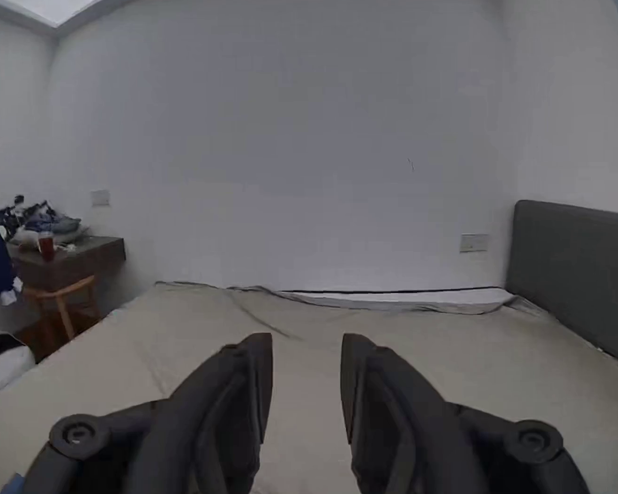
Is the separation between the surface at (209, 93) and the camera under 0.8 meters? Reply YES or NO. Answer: NO
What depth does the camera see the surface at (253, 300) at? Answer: 123.1 centimeters
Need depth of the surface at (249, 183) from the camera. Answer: 124.0 centimeters
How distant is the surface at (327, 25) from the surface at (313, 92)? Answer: 39.6 centimeters
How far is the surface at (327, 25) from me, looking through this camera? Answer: 101.7 centimeters
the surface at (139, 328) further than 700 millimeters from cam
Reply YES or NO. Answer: YES
